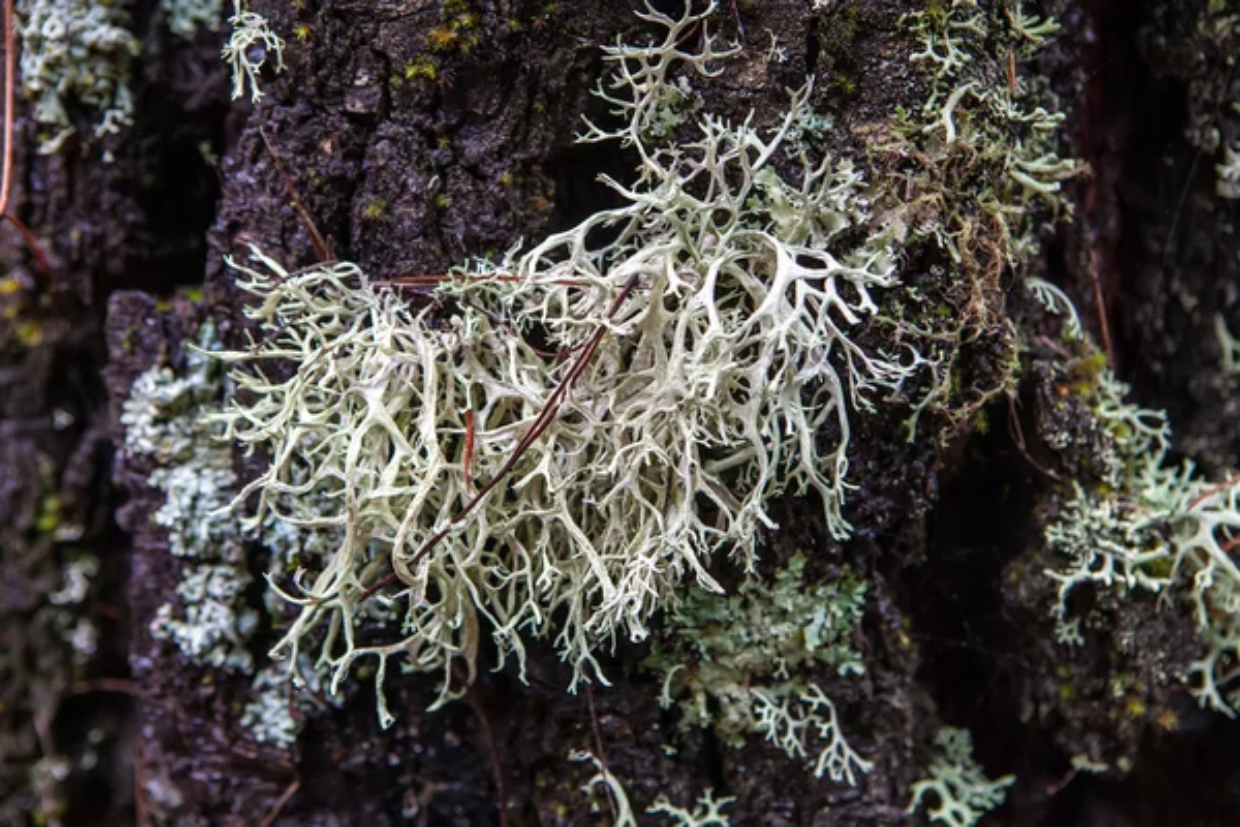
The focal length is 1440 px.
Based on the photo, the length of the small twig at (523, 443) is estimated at 0.057 meters.
